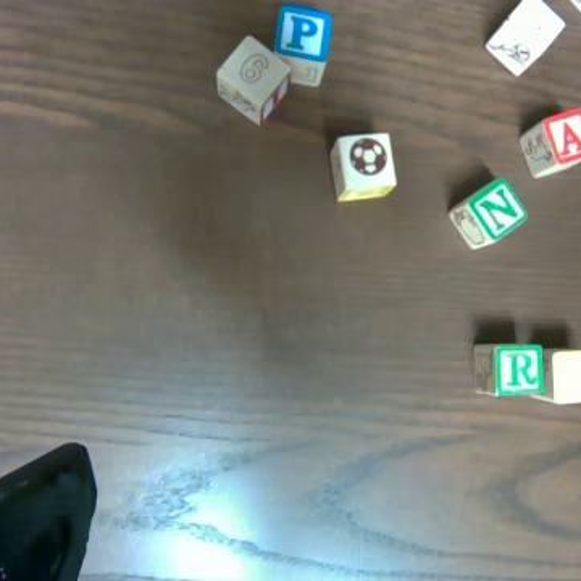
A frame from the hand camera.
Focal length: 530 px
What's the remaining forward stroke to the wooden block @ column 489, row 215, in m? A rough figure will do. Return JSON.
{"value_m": 0.22}
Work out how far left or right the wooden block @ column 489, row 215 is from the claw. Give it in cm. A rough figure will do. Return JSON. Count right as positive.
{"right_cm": 9}
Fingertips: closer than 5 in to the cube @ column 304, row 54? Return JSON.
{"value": false}
